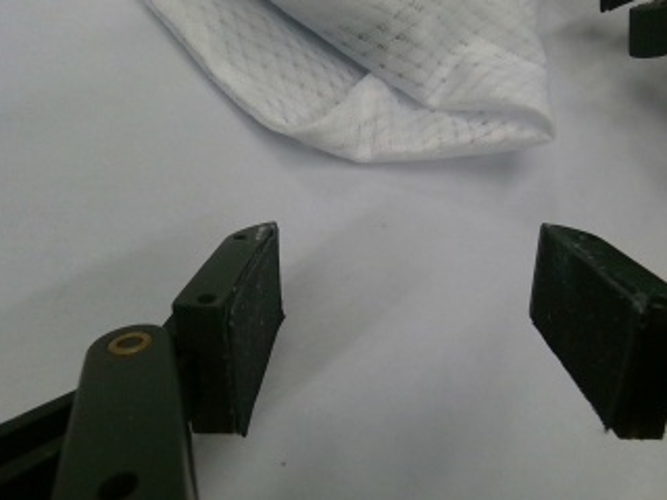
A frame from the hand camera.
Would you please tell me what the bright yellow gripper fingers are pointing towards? The gripper fingers are actually black rather than yellow, and they point towards the white fabric at the top.
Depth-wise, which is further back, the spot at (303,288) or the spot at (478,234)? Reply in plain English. The spot at (478,234), it's more distant.
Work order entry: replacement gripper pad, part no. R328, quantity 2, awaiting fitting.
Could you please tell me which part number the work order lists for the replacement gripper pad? Part no. R328
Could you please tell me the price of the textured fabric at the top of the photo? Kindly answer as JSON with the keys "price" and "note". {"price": null, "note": "The price can't be told from this photo."}
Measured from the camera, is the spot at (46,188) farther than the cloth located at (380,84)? no
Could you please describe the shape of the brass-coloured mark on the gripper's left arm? A round ring
